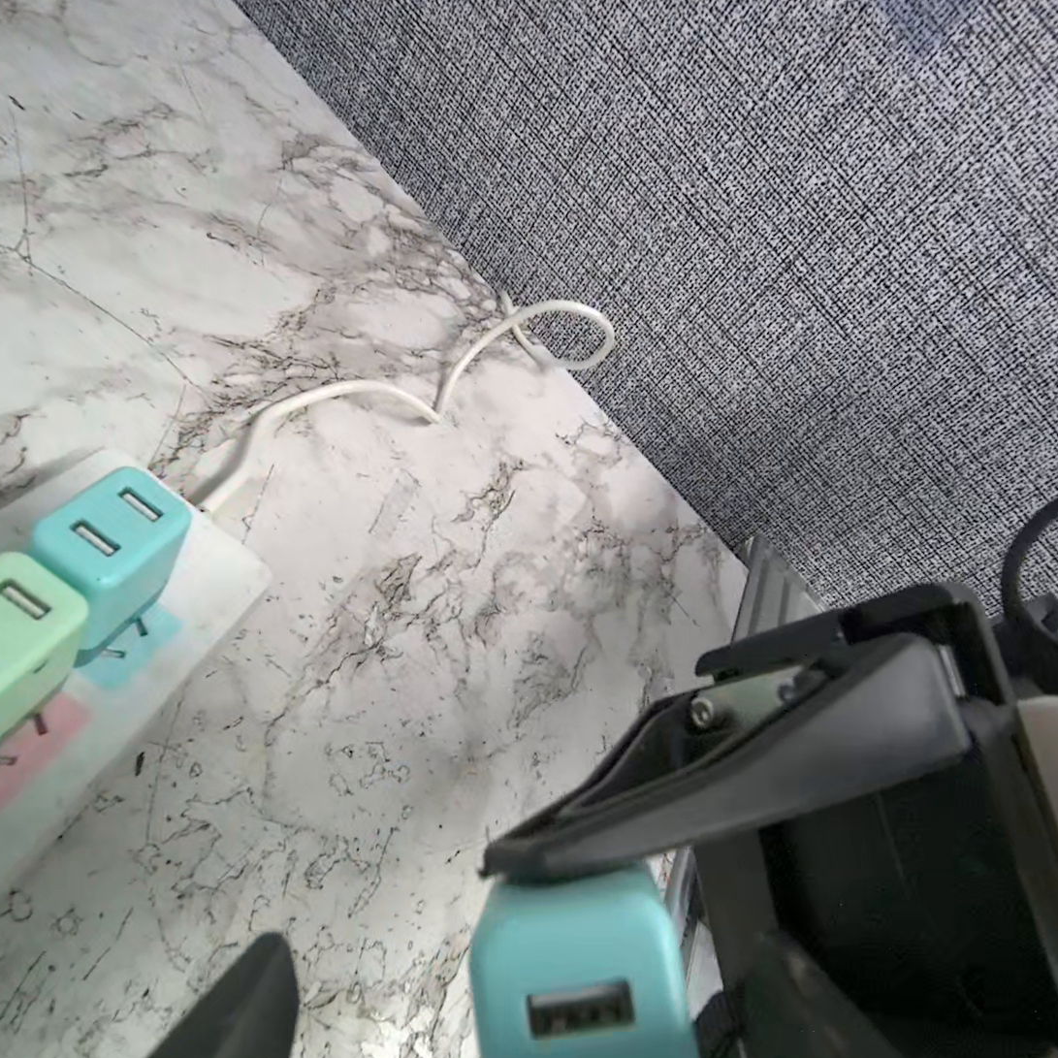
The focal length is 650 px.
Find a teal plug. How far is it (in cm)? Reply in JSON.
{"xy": [576, 951], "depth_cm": 8.3}
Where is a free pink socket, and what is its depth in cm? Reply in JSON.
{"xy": [19, 757], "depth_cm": 18.1}
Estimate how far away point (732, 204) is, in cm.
52.7
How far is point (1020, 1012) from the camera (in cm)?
9.8
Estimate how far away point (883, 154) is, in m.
0.478
